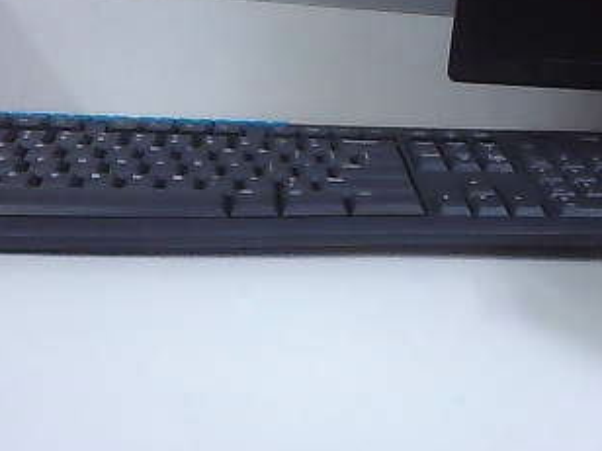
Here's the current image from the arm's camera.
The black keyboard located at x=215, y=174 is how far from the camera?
446 millimetres
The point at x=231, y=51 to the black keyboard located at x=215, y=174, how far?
183 millimetres
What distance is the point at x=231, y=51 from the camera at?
604 millimetres
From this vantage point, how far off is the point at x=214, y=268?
412 millimetres
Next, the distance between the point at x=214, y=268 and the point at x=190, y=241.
16 millimetres
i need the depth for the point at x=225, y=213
413 millimetres
